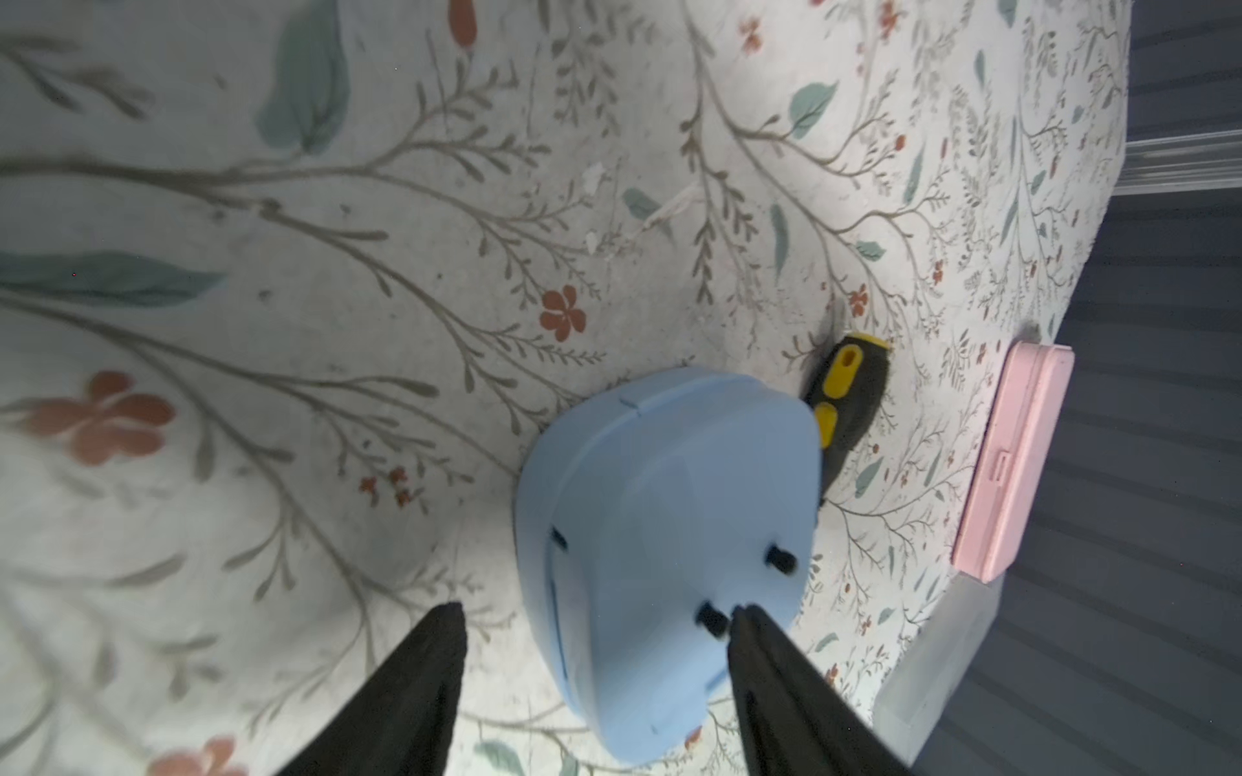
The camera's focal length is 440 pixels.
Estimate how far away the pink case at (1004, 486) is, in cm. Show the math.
True size: about 20.0 cm
Edges: (979, 579), (1044, 345)
Apparent size = sqrt((1044 - 979)^2 + (579 - 345)^2) = 243 px
Distance = focal length * true size / apparent size = 440 * 20.0 / 243 = 36.2 cm
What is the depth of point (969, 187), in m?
0.259
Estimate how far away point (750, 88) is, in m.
0.141
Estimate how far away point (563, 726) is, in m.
0.157
